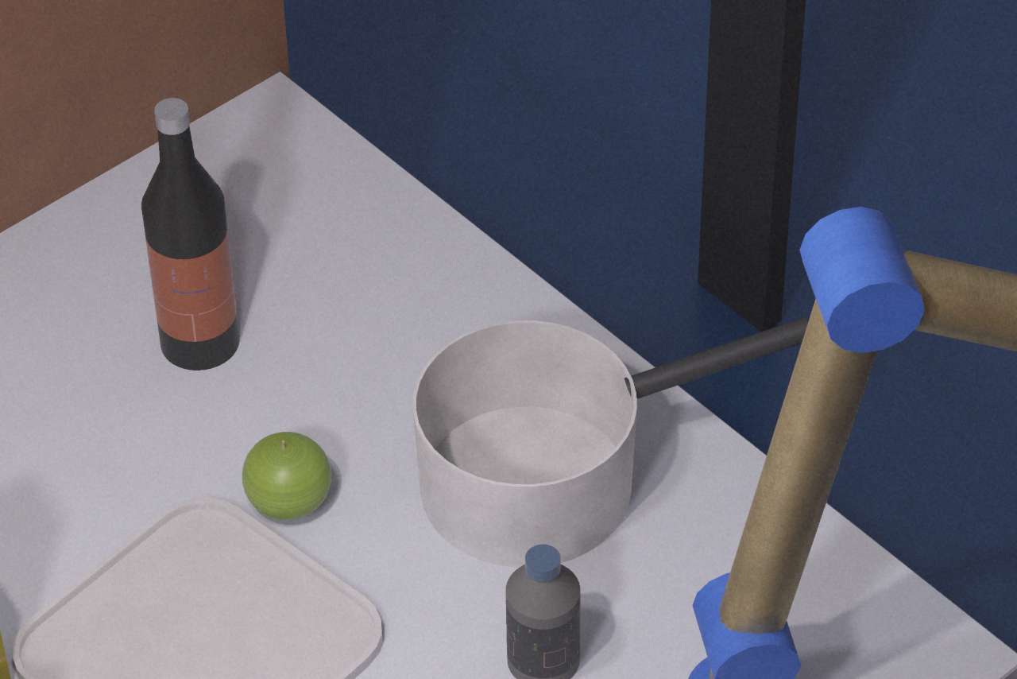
### What distance is the spot at pixel (341, 659) from the camera at? Answer in a sentence.
The depth at the spot at pixel (341, 659) is 267 centimeters.

### Is the camera more than 510 centimeters away from the bottle at (543, 617)? Answer yes or no.
No

### I'm wondering how far the bottle at (543, 617) is from the tray at (202, 608). Answer in a sentence.
The distance separating the tray at (202, 608) and the bottle at (543, 617) is roughly 33 centimeters.

